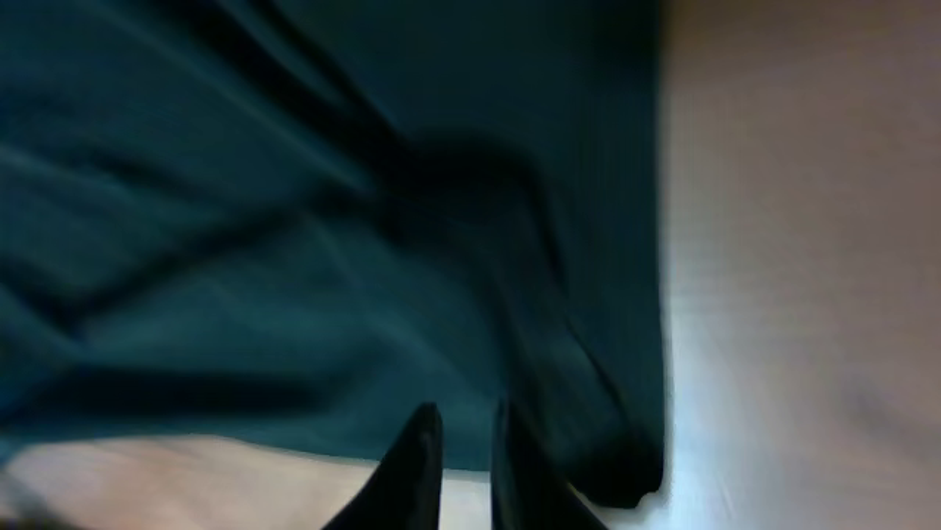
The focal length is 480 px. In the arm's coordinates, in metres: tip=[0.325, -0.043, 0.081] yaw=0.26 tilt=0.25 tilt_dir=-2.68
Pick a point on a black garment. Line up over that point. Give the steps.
Black garment: pixel (262, 289)
Where the gripper would land: (533, 232)
Error right in the picture ≈ -0.128 m
Error up in the picture ≈ -0.043 m
Picture right, in the arm's axes = (cos(yaw), sin(yaw)) = (cos(0.26), sin(0.26)) = (0.966, 0.257)
Picture up, in the arm's axes = (-sin(yaw), cos(yaw)) = (-0.257, 0.966)
Move = error right × picture right + error up × picture up = -0.128 × (0.966, 0.257) + (-0.043) × (-0.257, 0.966) = (-0.113, -0.074) m
Target = tip + move = (0.325, -0.043) + (-0.113, -0.074) = (0.212, -0.117) m
Distance to move = √((-0.113)² + (-0.074)²) = 0.135 m
Already lined up (within 0.02 m)? 0.135 ≥ 0.02, so no
